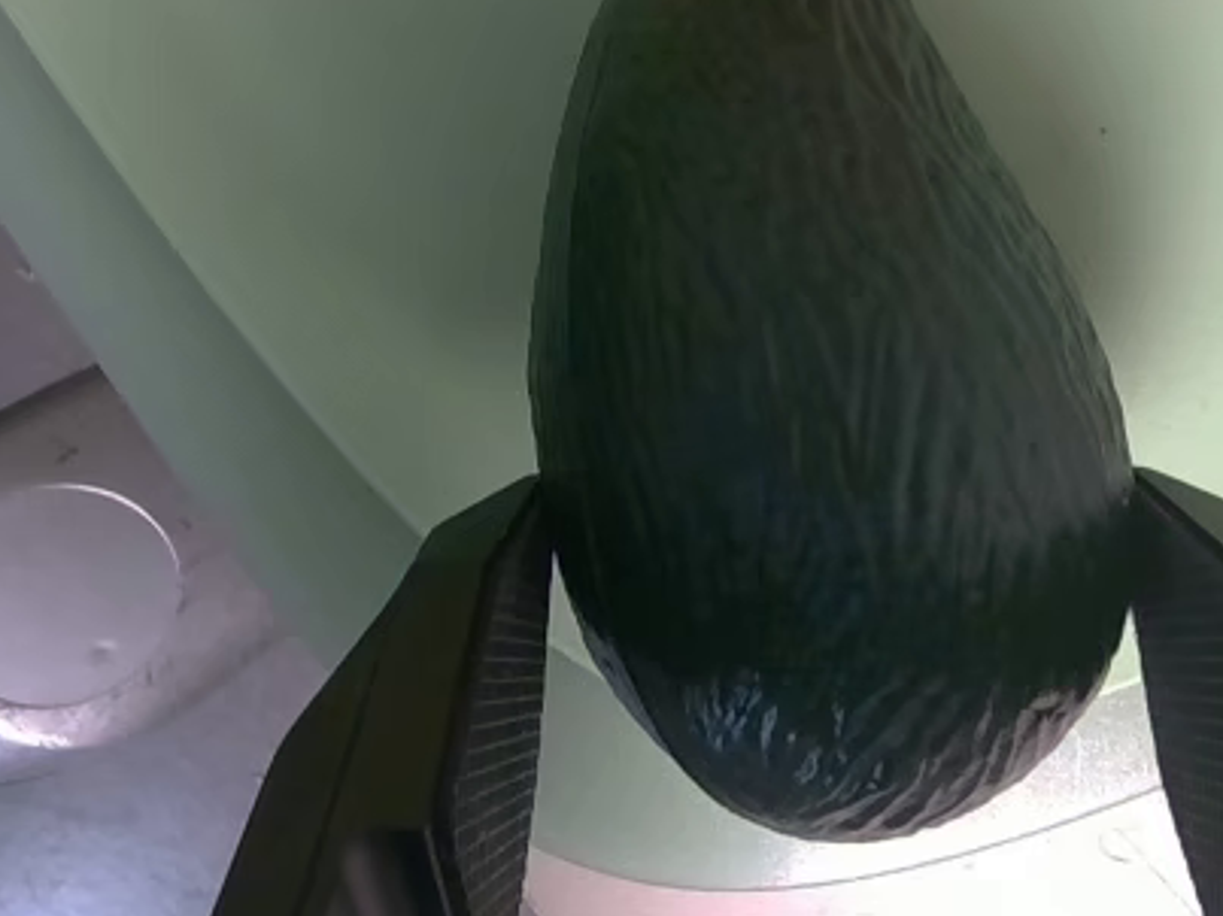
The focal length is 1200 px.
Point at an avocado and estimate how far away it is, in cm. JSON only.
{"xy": [830, 420], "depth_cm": 9.6}
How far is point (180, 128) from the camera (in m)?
0.153
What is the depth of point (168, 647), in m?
0.340
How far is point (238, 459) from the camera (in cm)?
16.7
